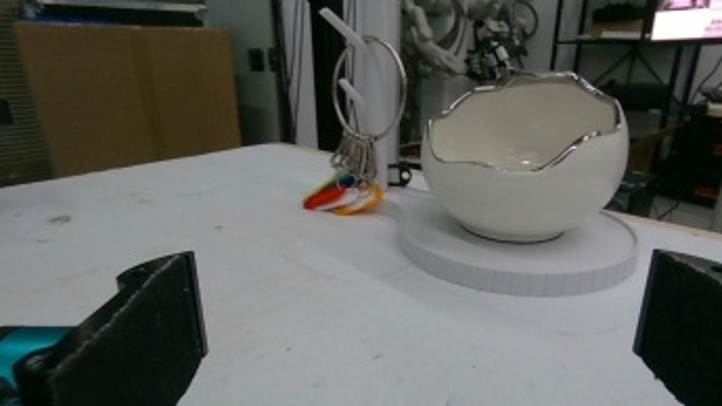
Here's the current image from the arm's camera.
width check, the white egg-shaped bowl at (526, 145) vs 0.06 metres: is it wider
yes
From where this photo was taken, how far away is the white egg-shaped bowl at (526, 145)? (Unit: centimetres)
The camera is 35.4 centimetres from the white egg-shaped bowl at (526, 145).
